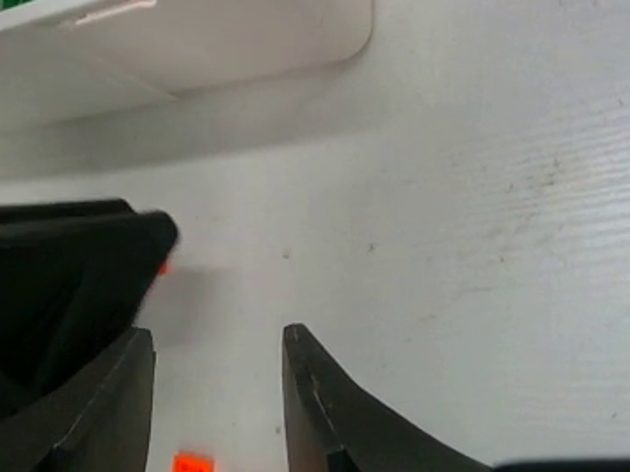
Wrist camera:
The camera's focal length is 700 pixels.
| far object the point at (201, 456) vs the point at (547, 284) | The point at (201, 456) |
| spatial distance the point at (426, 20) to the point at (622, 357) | 128 millimeters |
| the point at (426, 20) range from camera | 253 millimeters |
